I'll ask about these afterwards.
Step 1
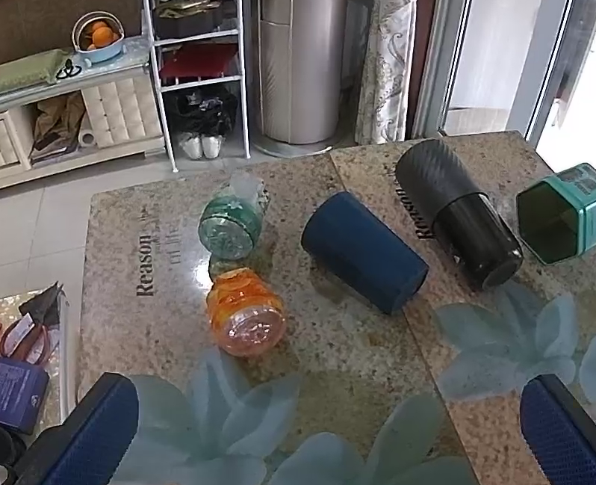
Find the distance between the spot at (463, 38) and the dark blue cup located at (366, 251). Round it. approximately 1.5 m
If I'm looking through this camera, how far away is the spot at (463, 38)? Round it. approximately 1.5 m
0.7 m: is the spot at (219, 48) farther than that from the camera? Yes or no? yes
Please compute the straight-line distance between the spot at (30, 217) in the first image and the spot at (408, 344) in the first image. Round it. approximately 1.7 m
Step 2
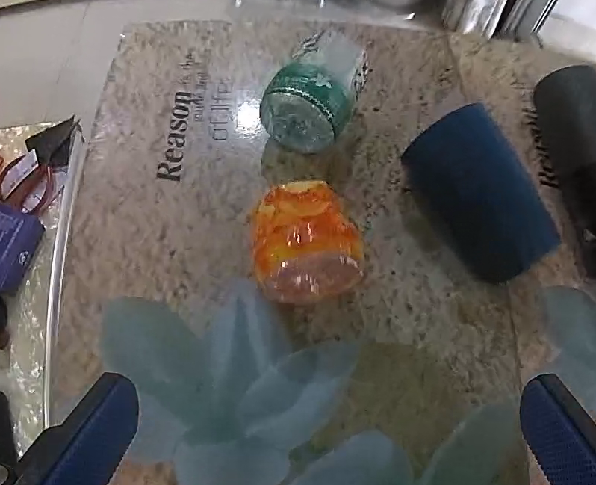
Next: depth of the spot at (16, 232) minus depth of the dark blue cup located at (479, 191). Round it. approximately 0.3 m
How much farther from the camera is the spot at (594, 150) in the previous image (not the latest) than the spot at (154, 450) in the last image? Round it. 1.7 m
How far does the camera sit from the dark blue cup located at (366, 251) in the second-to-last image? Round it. approximately 0.4 m
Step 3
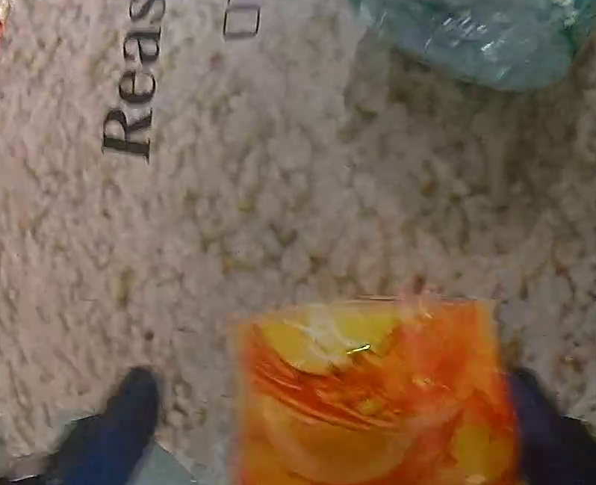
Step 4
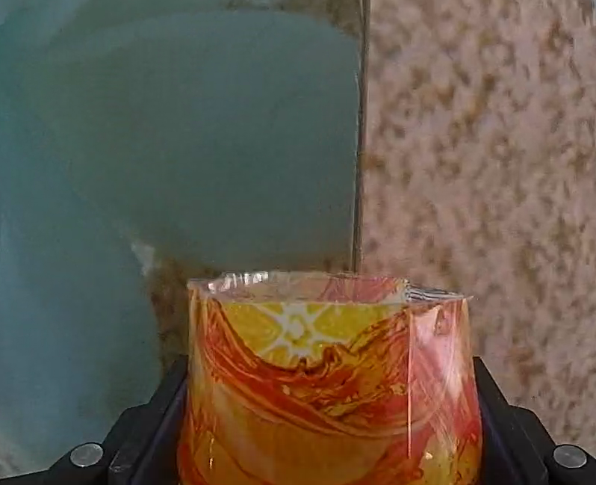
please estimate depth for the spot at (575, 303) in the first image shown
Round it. approximately 0.4 m
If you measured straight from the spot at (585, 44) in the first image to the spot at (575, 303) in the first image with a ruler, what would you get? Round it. approximately 1.6 m
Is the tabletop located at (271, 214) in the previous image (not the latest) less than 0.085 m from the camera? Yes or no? no
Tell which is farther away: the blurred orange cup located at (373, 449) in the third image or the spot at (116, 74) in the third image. the spot at (116, 74) in the third image
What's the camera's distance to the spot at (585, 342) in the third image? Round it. approximately 0.1 m
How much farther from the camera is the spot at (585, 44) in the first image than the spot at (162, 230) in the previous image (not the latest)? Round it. 1.3 m
